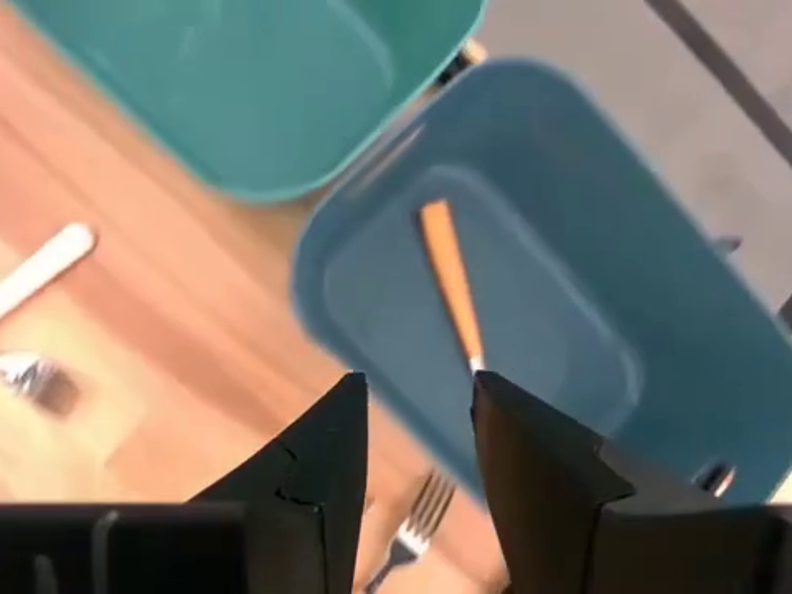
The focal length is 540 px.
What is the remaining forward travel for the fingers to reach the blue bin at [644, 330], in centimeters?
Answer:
Something like 24.7 cm.
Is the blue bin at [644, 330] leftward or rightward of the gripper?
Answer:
Right!
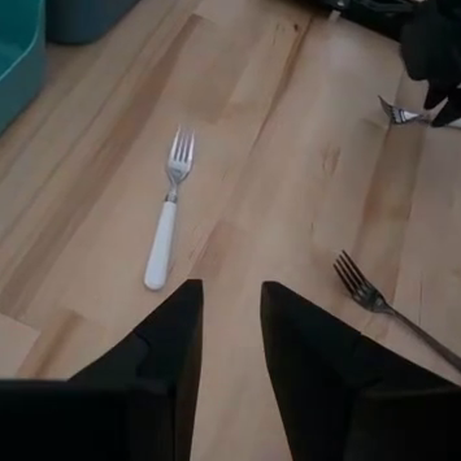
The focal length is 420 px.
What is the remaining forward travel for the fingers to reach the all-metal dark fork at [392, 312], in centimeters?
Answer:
Something like 25.2 cm.
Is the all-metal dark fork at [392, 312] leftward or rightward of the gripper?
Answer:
Right!
